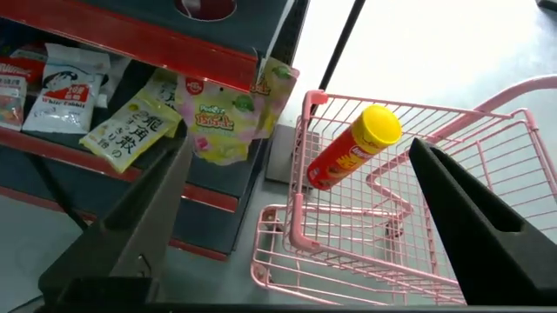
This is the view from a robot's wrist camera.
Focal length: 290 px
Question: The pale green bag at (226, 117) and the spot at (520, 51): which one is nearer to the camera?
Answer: the pale green bag at (226, 117)

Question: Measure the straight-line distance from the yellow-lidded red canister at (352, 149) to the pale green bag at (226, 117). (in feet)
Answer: approx. 0.8 feet

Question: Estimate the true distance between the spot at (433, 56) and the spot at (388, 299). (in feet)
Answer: approx. 5.0 feet

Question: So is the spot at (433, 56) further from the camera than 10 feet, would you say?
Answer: nope

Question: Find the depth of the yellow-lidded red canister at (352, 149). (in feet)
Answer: approx. 1.5 feet

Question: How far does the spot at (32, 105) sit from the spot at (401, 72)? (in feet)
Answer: approx. 5.8 feet

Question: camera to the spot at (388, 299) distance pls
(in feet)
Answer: approx. 3.7 feet

